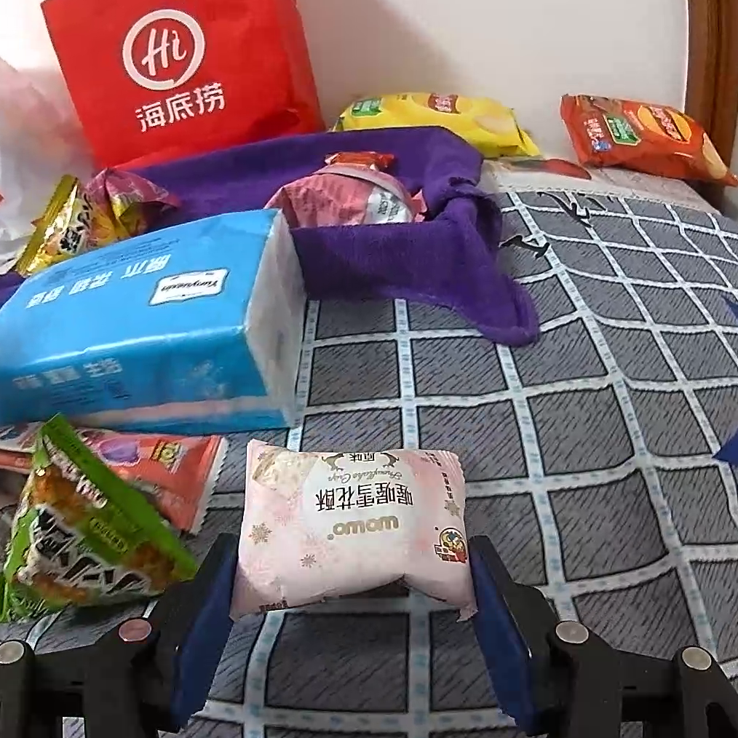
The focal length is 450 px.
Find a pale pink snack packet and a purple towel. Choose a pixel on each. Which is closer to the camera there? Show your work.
Pale pink snack packet: pixel (330, 523), depth: about 10.5 cm
Purple towel: pixel (439, 260), depth: about 18.6 cm
Compare the depths: 10.5 < 18.6
Closer to the camera: pale pink snack packet
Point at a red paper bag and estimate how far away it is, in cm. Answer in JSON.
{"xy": [197, 89], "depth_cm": 29.8}
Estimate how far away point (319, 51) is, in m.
0.354
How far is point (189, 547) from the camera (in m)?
0.143
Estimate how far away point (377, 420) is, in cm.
16.5
